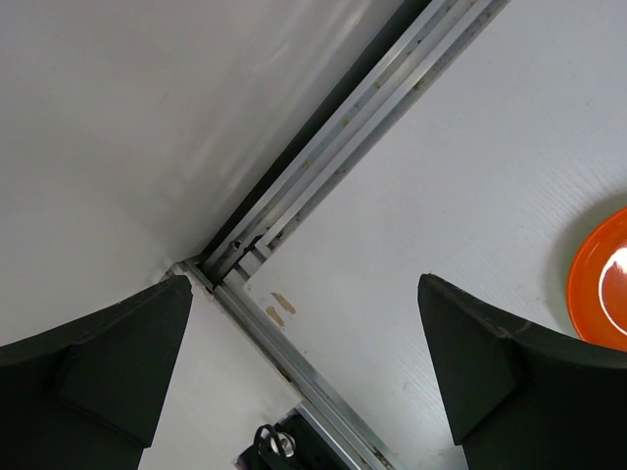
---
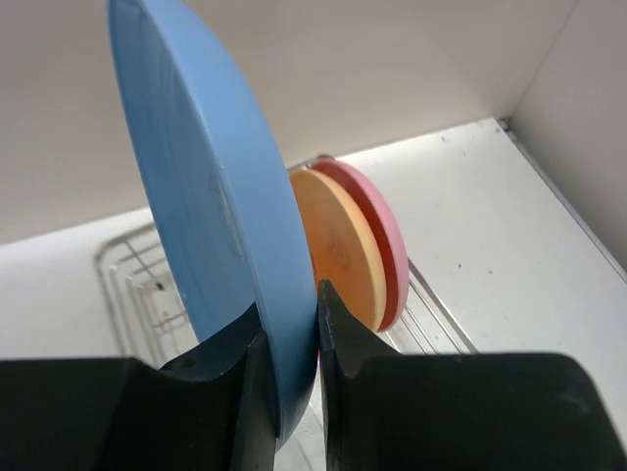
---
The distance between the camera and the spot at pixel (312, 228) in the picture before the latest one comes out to 38 cm.
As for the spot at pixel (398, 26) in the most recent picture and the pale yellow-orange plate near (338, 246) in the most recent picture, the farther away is the spot at pixel (398, 26) in the most recent picture.
